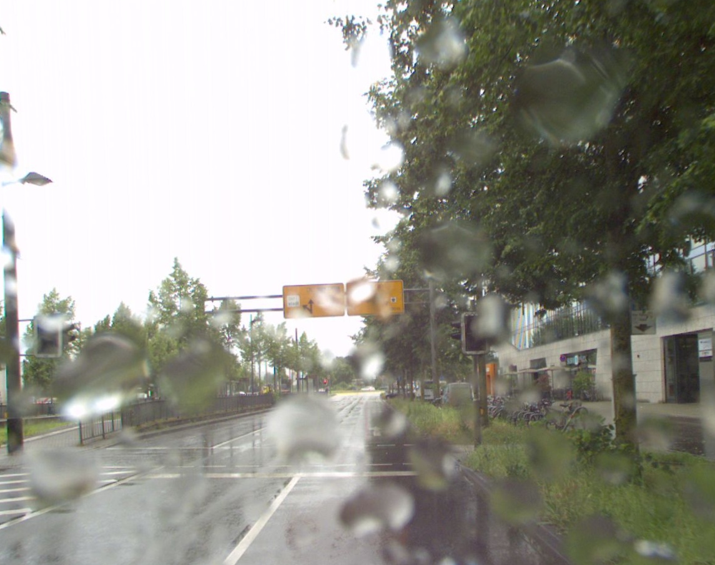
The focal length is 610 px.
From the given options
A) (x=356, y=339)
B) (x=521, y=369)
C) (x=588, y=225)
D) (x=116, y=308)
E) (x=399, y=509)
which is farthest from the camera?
(x=116, y=308)

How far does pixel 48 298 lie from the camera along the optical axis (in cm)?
3747

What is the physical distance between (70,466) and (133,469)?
5.37 ft

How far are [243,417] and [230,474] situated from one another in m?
23.5

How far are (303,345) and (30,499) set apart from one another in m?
67.9

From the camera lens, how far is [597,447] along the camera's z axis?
7.17m

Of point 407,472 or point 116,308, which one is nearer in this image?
point 407,472

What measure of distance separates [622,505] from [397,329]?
33440 millimetres

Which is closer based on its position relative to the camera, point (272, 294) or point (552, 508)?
point (552, 508)

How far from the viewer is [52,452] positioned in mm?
15232

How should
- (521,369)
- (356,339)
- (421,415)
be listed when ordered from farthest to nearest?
1. (521,369)
2. (356,339)
3. (421,415)

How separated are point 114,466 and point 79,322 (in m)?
28.8

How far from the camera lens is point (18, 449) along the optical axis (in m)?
14.1

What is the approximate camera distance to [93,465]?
11.8 m

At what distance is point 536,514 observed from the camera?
20.3 feet

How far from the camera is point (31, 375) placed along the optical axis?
5651cm

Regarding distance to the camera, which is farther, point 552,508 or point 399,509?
point 399,509

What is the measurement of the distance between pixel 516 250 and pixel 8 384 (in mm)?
13610

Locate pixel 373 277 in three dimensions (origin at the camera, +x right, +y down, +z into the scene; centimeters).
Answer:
(95, -15, 3820)

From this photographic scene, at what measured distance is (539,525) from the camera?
19.9 feet

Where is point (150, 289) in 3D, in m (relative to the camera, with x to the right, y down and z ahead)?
(-9.38, 0.46, 27.69)

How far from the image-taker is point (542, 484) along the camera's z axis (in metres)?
6.50

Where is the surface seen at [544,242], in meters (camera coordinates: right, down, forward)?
(2.75, -0.54, 9.17)
